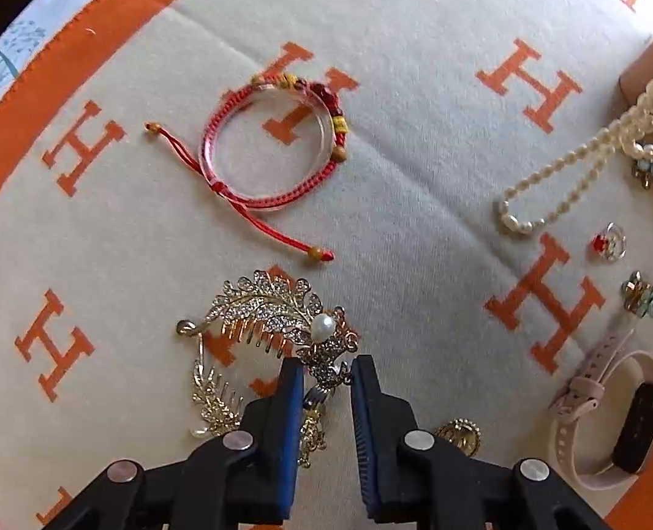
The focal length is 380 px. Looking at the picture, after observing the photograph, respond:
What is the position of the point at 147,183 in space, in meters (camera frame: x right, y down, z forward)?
(-0.082, -0.038, 0.157)

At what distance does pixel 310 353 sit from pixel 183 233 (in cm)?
7.4

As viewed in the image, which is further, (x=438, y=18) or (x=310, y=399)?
(x=438, y=18)

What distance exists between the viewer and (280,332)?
0.145 m

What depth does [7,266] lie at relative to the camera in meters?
0.159

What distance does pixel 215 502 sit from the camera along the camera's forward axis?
0.181ft

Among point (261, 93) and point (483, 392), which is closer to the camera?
point (483, 392)

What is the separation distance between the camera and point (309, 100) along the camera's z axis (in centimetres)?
15.4

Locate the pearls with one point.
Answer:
(647, 117)

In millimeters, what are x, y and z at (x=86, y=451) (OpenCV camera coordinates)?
(-120, 93, 143)

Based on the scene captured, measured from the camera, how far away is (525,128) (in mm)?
150

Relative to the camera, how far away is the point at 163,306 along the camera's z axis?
150 millimetres

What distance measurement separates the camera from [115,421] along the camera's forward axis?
0.145m

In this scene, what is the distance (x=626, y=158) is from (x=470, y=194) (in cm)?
10.0

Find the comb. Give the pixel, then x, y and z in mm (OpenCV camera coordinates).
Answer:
(261, 316), at (-26, 20, 147)

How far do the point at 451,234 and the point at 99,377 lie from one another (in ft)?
0.556

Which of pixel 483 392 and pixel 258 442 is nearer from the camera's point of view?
pixel 258 442

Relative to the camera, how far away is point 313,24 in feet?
0.536

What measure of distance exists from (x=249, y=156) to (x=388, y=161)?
59mm
